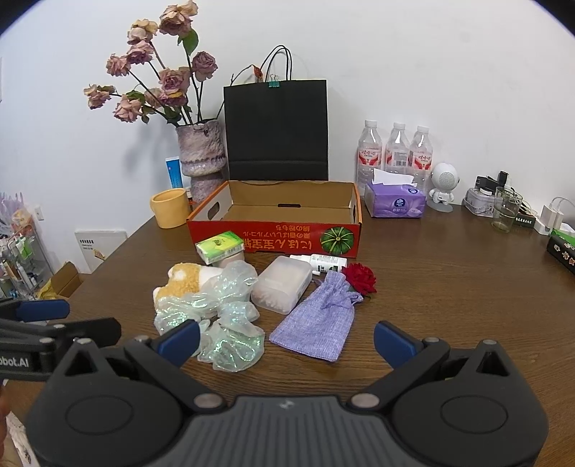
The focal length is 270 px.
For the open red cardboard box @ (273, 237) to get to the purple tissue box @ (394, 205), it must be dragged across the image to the right.
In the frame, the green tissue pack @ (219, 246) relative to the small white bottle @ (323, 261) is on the left.
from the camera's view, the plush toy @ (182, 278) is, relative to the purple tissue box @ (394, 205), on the left.
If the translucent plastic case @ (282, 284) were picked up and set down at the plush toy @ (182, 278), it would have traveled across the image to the left.
